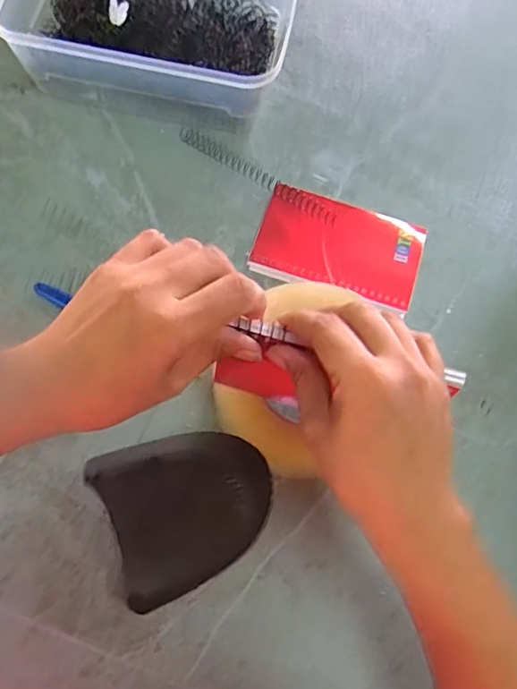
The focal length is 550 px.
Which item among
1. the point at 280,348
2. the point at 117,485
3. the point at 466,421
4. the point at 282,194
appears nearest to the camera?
the point at 280,348

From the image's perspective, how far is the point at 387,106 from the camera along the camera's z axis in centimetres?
51.6

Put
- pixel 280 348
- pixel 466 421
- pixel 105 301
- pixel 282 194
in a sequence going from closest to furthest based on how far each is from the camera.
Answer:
pixel 105 301, pixel 280 348, pixel 466 421, pixel 282 194

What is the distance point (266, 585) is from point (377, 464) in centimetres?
17.8

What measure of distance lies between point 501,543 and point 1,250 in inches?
17.15

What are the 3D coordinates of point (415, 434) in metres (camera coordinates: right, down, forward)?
(0.069, 0.040, 0.240)

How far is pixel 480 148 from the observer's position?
509 millimetres

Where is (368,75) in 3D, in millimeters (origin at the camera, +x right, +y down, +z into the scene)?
(105, -258, 525)

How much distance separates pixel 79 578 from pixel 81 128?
367 millimetres

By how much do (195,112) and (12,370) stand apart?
332 mm

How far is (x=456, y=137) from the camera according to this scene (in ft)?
1.678

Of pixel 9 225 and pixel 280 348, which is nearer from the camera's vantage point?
pixel 280 348

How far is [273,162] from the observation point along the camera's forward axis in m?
0.487

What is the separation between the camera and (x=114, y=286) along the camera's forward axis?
0.248m

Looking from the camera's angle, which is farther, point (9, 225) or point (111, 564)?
point (9, 225)

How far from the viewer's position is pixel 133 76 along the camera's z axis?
0.431 m

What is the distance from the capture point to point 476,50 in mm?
566

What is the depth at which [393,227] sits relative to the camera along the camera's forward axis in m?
0.456

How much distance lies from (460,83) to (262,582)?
19.40 inches

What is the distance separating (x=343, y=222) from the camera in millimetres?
452

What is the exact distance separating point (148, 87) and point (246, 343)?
0.271 meters

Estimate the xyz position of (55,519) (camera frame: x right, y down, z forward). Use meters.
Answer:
(-0.137, 0.118, 0.369)

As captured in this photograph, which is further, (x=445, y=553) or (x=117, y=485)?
(x=117, y=485)
